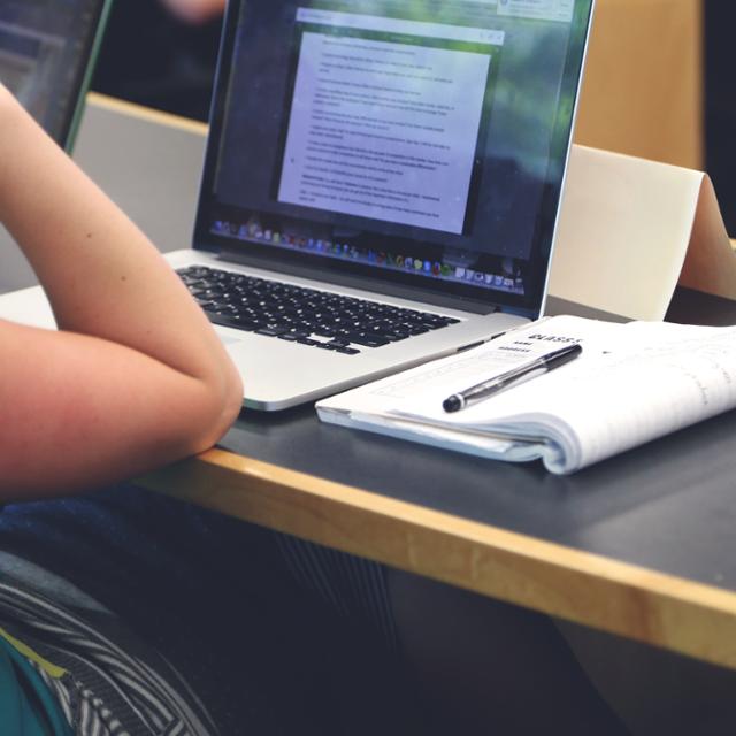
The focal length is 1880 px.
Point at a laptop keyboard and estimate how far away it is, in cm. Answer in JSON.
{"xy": [304, 312], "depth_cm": 162.5}
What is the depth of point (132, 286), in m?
1.277
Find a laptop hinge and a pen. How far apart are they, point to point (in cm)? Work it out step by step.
Laptop hinge: pixel (362, 283), depth ≈ 175.0 cm
Pen: pixel (512, 377), depth ≈ 137.4 cm
Gap across the image ≈ 14.0 cm
Depth gap = 175.0 − 137.4 = 37.6 cm
Total distance = √(gap across the image² + depth gap²) = √(14.0² + 37.6²) = 40.1 cm
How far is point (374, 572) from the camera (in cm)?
147.1
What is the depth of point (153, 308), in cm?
127.6
